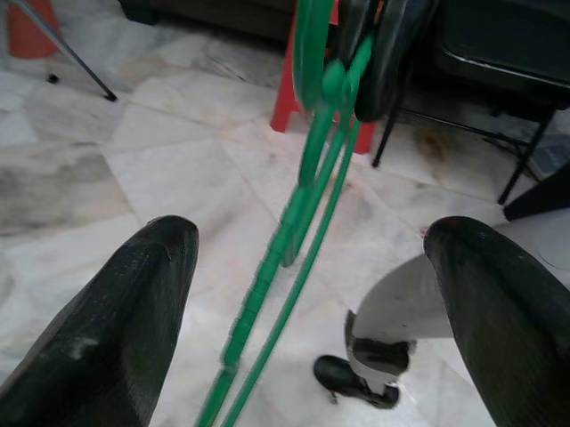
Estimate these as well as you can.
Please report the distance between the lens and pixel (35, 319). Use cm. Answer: 82.4
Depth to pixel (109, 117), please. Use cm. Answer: 114.3
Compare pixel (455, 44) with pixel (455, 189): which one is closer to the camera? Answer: pixel (455, 44)
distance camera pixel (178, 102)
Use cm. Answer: 120.9
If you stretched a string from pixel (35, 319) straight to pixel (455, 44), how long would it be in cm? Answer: 117.1
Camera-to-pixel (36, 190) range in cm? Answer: 97.9
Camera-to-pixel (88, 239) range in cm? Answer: 92.4
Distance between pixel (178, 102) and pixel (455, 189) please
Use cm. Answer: 94.2
